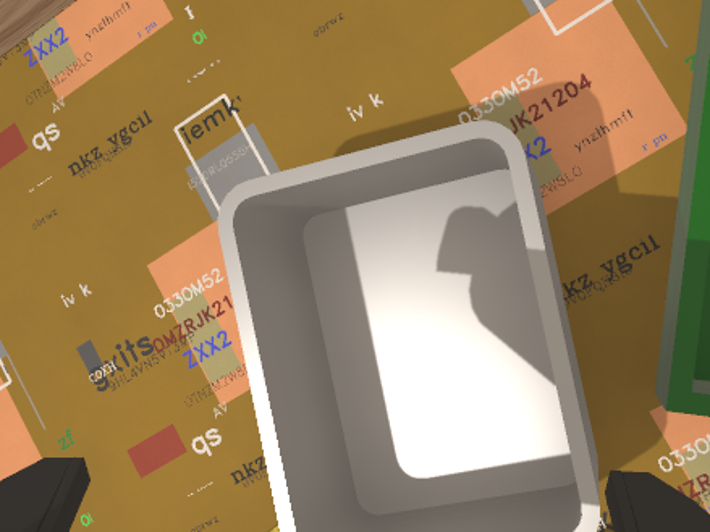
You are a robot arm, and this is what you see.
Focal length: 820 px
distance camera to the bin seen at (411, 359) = 32.7 cm
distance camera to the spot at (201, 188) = 35.7 cm
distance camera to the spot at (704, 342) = 29.6 cm
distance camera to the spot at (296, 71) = 34.7 cm
